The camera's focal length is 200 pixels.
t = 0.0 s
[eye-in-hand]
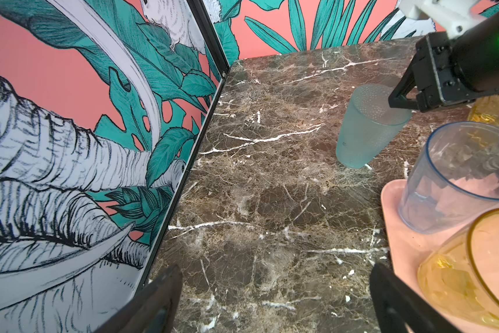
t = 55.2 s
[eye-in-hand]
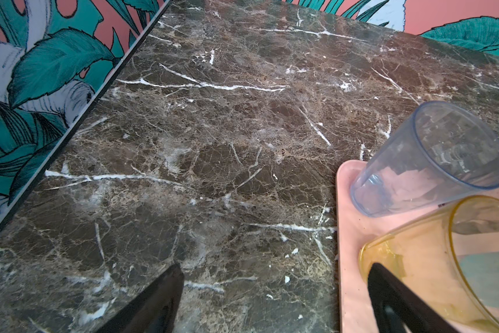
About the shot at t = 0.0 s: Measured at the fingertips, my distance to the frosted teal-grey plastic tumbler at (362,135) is 23.5 cm.
